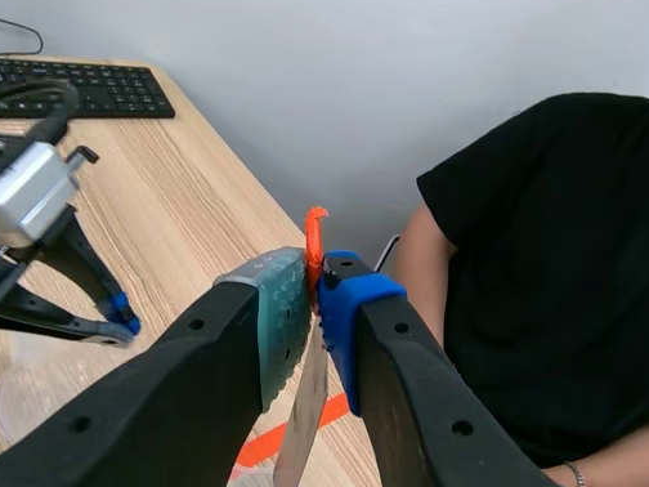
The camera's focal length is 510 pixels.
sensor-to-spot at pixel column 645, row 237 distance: 56 centimeters
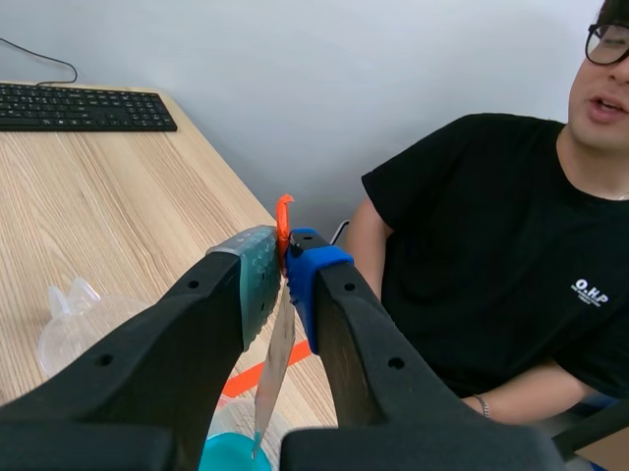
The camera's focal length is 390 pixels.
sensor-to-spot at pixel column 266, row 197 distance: 98 centimeters
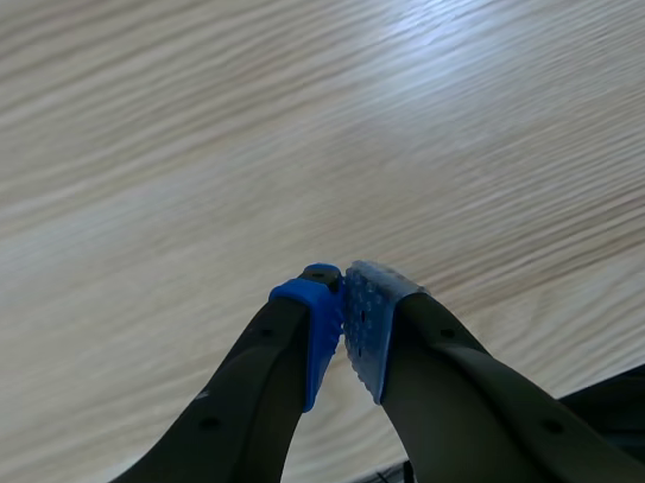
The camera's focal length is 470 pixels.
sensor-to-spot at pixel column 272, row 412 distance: 9 centimeters
